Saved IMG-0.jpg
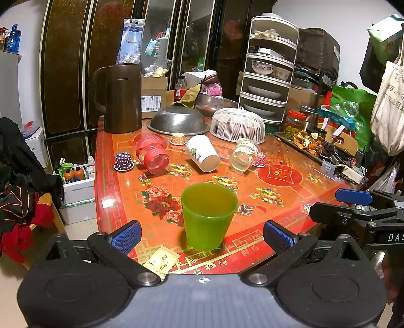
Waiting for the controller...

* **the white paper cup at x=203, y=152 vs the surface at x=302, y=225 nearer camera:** The surface at x=302, y=225.
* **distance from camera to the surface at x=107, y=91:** 545 mm.
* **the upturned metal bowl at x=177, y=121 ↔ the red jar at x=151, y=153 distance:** 308 mm.
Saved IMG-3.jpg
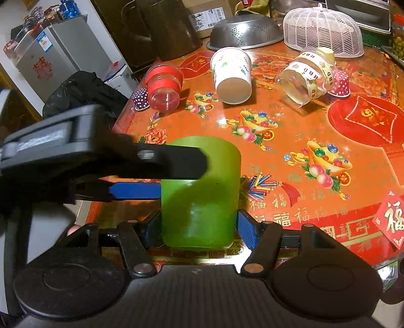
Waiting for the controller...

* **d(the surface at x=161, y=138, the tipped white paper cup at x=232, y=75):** 139 mm.
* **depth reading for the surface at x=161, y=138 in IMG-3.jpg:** 284 mm.
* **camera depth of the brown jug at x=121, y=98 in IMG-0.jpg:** 566 mm.
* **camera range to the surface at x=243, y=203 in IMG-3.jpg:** 179 mm.
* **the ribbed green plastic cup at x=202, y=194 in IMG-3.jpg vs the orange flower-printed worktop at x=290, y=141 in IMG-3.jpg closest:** The ribbed green plastic cup.
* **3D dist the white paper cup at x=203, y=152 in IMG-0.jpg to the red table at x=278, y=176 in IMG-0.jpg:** 218 mm.
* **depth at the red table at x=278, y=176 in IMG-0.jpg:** 485 mm.
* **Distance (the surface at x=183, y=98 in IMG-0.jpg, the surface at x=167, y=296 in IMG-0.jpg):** 881 mm.
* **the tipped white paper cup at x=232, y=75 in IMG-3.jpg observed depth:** 224 mm.
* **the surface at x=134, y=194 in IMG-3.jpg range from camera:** 177 mm.
